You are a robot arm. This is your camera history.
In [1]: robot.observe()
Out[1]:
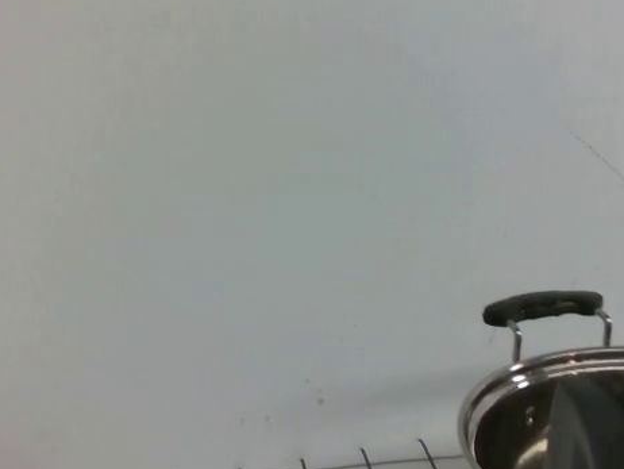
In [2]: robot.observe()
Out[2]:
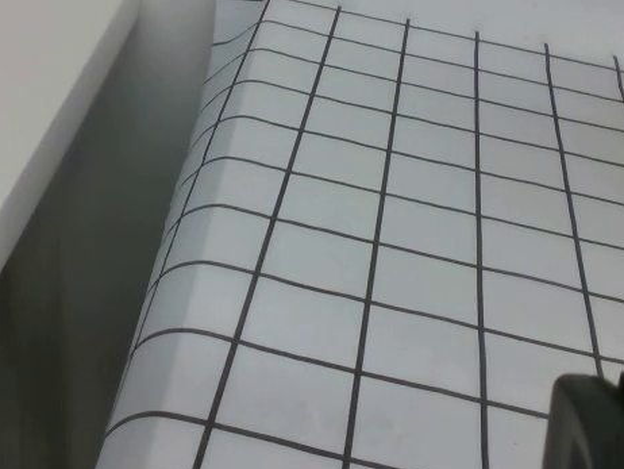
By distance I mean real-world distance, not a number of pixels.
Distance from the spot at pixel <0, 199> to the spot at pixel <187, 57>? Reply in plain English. The vector from the spot at pixel <187, 57> to the spot at pixel <0, 199> has a length of 273 mm.
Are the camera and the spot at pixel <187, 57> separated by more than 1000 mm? No.
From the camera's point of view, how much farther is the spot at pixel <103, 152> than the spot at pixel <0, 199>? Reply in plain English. Along the optical axis, the spot at pixel <103, 152> is offset behind the spot at pixel <0, 199> by 298 mm.
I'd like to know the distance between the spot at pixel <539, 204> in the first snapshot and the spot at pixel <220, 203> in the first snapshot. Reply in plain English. In the real scene, the spot at pixel <539, 204> in the first snapshot and the spot at pixel <220, 203> in the first snapshot are separated by 253 mm, point to point.
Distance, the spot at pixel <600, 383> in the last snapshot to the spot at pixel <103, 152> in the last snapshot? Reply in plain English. A string stretched from the spot at pixel <600, 383> in the last snapshot to the spot at pixel <103, 152> in the last snapshot would measure 593 mm.
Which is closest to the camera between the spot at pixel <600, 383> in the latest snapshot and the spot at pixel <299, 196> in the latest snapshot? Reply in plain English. Comparing the spot at pixel <600, 383> in the latest snapshot with the spot at pixel <299, 196> in the latest snapshot, the nearer to the camera is the spot at pixel <600, 383> in the latest snapshot.
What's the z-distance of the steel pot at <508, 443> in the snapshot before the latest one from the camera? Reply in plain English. The steel pot at <508, 443> in the snapshot before the latest one lies at roughly 468 mm from the camera.
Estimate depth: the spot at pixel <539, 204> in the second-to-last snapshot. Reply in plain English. The estimated depth of the spot at pixel <539, 204> in the second-to-last snapshot from the camera is 648 mm.
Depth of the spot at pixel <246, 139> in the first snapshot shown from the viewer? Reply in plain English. The distance from the camera to the spot at pixel <246, 139> in the first snapshot shown is 576 mm.
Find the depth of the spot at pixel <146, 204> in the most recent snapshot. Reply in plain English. From the lens, the spot at pixel <146, 204> in the most recent snapshot is about 688 mm away.
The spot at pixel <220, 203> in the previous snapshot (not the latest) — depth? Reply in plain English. The spot at pixel <220, 203> in the previous snapshot (not the latest) is at a depth of 583 mm.
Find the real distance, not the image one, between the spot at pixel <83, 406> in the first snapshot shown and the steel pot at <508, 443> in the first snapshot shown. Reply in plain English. A straight line from the spot at pixel <83, 406> in the first snapshot shown to the steel pot at <508, 443> in the first snapshot shown would be 304 mm long.
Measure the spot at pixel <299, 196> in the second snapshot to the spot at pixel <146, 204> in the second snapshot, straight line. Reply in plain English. As the crow flies, the spot at pixel <299, 196> in the second snapshot to the spot at pixel <146, 204> in the second snapshot is 324 mm.
